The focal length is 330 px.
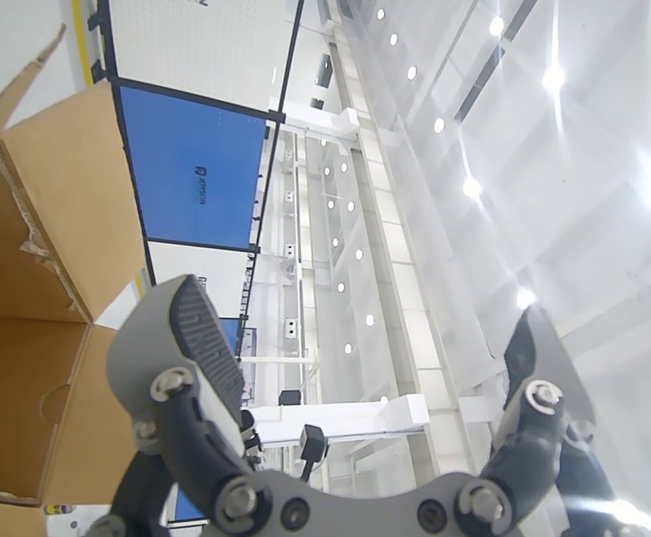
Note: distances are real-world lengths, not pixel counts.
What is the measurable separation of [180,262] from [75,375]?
3231 millimetres

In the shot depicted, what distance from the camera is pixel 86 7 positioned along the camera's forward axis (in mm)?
1884

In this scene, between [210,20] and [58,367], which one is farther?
[210,20]

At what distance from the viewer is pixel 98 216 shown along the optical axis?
1.318ft

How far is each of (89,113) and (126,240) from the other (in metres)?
0.184

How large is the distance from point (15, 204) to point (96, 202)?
0.087m

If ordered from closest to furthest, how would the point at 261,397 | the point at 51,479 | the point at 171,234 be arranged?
1. the point at 51,479
2. the point at 171,234
3. the point at 261,397

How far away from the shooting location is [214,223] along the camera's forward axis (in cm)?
306.8

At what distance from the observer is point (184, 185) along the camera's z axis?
2.739 m

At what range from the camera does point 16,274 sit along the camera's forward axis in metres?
0.384

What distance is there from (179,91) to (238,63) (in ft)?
1.408

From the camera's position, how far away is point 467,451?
4.453m

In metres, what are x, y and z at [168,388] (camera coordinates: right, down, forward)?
(-0.039, 0.030, 0.082)

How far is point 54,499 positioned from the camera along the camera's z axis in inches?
14.15

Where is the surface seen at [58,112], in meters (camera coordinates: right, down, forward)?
(-0.233, -0.136, 0.301)

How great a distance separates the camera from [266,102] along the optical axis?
2.287 m

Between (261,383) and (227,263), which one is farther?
(261,383)

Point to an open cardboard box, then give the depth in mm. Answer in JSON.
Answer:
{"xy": [21, 212], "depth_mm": 314}
